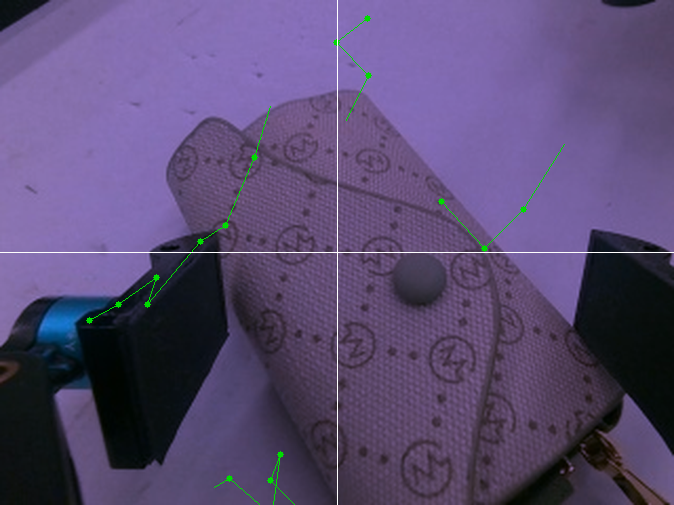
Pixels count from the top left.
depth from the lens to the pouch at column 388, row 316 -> 8.4 centimeters.
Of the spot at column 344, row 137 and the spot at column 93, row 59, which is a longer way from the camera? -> The spot at column 93, row 59.
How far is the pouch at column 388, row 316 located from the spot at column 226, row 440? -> 5.0 centimeters.
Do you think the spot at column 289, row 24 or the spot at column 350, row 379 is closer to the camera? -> The spot at column 350, row 379.
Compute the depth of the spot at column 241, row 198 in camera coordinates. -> 10.2 centimeters.
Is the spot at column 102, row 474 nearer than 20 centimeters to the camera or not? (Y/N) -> Y.
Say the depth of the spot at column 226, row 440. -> 10.4 centimeters.
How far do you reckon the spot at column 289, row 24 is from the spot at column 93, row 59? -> 7.2 centimeters.
